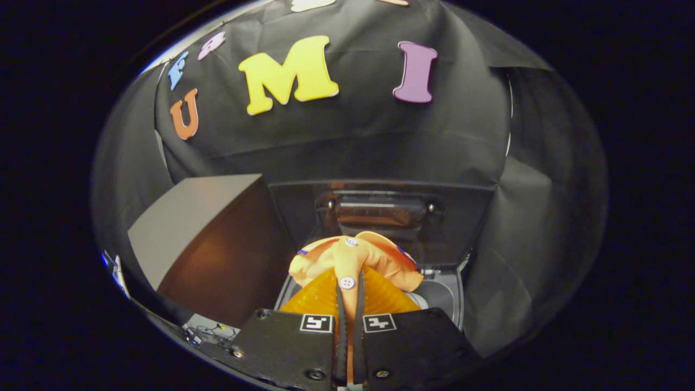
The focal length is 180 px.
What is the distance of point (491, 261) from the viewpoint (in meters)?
0.491

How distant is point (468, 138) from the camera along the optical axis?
0.464 meters

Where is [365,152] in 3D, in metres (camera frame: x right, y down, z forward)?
(0.046, -0.188, 0.615)

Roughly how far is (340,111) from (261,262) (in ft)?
1.811

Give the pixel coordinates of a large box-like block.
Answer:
[201,239]

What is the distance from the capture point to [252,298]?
0.243 m

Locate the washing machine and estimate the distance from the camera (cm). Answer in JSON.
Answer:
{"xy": [445, 293], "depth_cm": 26.8}

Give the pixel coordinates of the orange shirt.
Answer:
(353, 261)

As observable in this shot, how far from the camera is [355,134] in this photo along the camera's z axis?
57.5 centimetres

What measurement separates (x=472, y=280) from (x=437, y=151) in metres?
0.691

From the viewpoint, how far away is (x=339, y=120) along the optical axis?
544 mm

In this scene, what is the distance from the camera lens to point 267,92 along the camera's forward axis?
18.05 inches

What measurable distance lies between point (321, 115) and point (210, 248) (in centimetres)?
54.9

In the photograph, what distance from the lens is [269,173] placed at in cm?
68.4

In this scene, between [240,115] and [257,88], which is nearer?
[257,88]

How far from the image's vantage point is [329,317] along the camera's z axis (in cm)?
6.4

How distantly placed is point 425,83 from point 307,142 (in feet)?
1.595

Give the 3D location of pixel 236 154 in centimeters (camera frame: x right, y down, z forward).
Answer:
(-51.4, -21.9, 62.7)

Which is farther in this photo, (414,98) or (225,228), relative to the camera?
(414,98)

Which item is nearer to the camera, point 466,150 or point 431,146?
point 466,150
